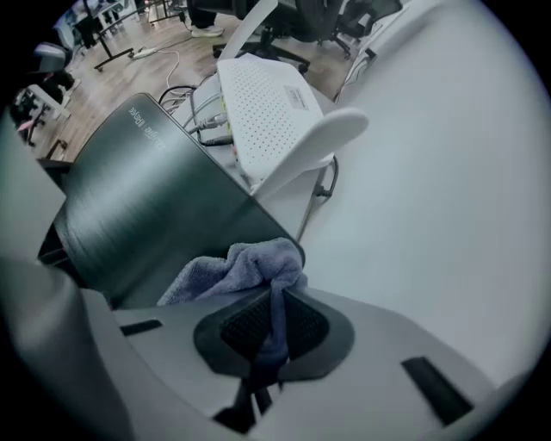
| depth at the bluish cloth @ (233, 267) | 10.2 cm |
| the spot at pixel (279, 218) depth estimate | 16.3 cm |
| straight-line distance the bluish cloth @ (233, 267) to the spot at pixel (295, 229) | 9.7 cm |
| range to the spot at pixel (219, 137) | 11.0 cm |
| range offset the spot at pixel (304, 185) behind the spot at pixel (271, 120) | 5.8 cm |
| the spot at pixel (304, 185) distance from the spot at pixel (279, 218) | 5.8 cm |
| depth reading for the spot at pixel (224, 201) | 9.2 cm |
